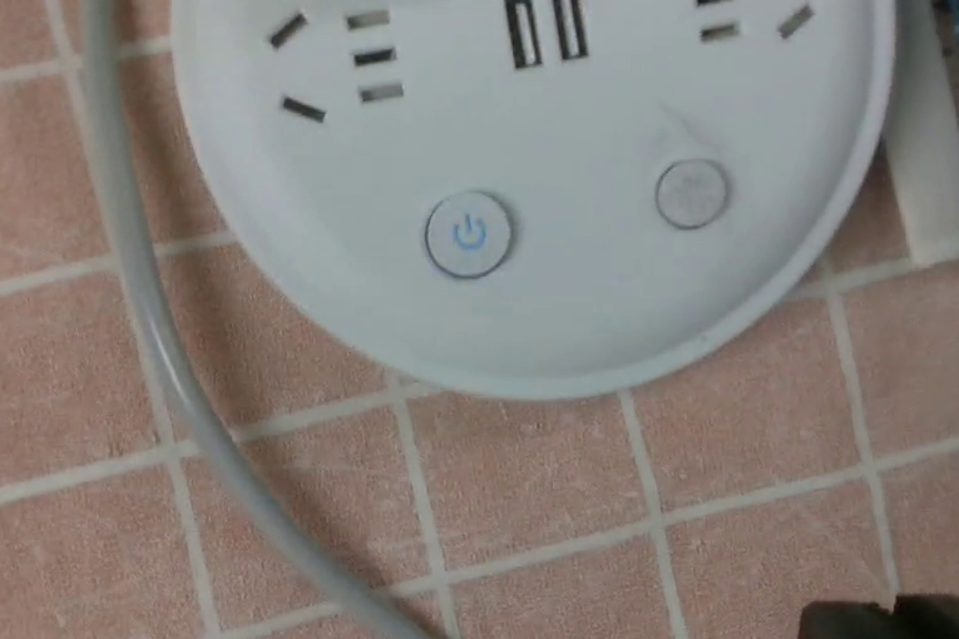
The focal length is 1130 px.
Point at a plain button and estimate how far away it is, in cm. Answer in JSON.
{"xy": [692, 194], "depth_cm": 22.5}
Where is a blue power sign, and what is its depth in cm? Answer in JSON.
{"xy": [468, 236], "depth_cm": 21.9}
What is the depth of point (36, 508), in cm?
24.2
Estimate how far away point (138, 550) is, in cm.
24.4
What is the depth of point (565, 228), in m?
0.222
